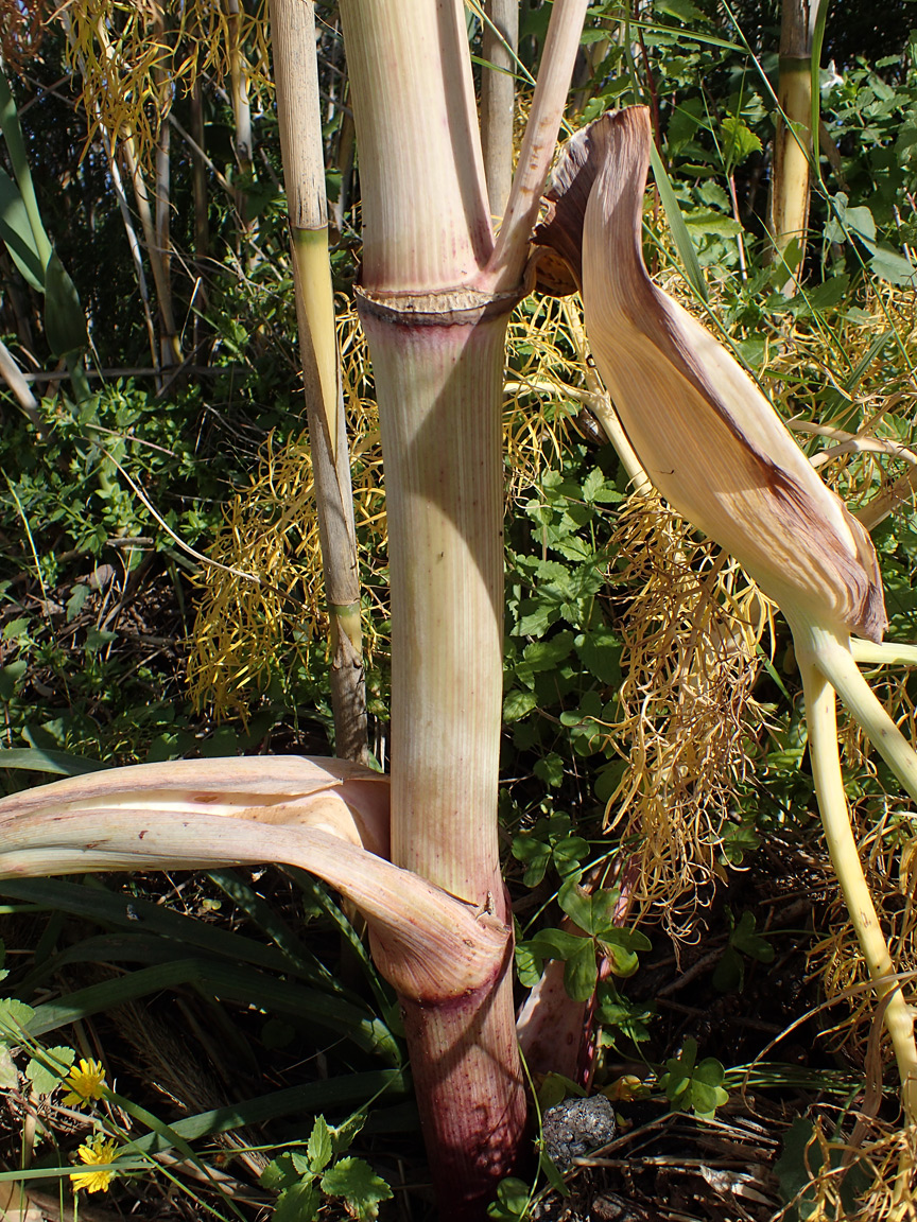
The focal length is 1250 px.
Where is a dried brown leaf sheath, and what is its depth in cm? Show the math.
Pixel: (701, 400)
Opposite edges: (561, 154), (869, 638)
Size in pixels = √((869 − 561)² + (638 − 154)²) = 574 px
Actual size ≈ 17.9 cm
Distance = focal length × actual size / size in pixels = 1250 × 17.9 / 574 = 39.0 cm
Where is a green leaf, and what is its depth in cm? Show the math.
Pixel: (677, 225)
Opposite edges: (650, 142), (703, 300)
Size in pixels = √((703 − 650)² + (300 − 142)²) = 167 px
Actual size ≈ 5.3 cm
Distance = focal length × actual size / size in pixels = 1250 × 5.3 / 167 = 39.7 cm
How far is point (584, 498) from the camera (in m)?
0.688
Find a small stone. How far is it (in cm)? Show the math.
Pixel: (577, 1128)
Opposite edges: (546, 1149), (611, 1106)
Size in pixels = √((611 − 546)² + (1149 − 1106)²) = 78 px
Actual size ≈ 3.3 cm
Distance = focal length × actual size / size in pixels = 1250 × 3.3 / 78 = 52.9 cm
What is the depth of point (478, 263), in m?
0.405
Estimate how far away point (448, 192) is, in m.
0.393
